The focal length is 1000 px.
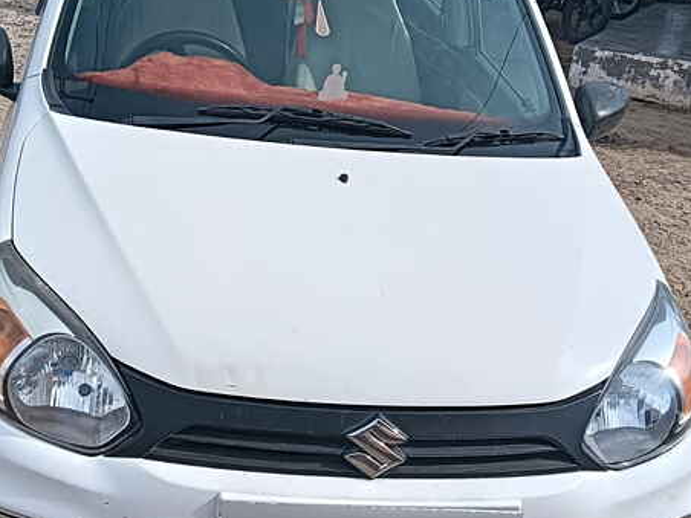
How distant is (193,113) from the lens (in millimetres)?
2611

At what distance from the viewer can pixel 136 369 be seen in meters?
1.84

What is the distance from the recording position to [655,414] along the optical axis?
6.74ft

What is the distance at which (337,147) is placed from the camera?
2.58 meters

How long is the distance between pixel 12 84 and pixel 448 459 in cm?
197

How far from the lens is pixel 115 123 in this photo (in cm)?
253

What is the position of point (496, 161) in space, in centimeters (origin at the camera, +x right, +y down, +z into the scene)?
(39, -25, 263)

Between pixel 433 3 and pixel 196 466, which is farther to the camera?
pixel 433 3

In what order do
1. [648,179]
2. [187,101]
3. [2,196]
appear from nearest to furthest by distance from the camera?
[2,196] → [187,101] → [648,179]

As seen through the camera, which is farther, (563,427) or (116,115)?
(116,115)

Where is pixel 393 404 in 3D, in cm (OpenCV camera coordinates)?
(9, 27, 186)

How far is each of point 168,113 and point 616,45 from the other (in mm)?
6963

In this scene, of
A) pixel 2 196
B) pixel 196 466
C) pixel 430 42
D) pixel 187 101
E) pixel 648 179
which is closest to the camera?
pixel 196 466

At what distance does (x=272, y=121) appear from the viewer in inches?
103

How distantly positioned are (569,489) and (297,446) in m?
0.52

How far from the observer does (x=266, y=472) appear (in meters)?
1.80

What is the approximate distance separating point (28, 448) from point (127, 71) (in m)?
1.27

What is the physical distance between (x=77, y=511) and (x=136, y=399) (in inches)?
8.8

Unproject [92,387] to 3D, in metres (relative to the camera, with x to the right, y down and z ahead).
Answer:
(-0.47, 0.24, 1.84)

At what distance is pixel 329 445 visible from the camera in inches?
72.1

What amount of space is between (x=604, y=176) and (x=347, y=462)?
4.26 feet

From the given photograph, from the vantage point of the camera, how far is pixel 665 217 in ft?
18.8

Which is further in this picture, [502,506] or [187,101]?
[187,101]
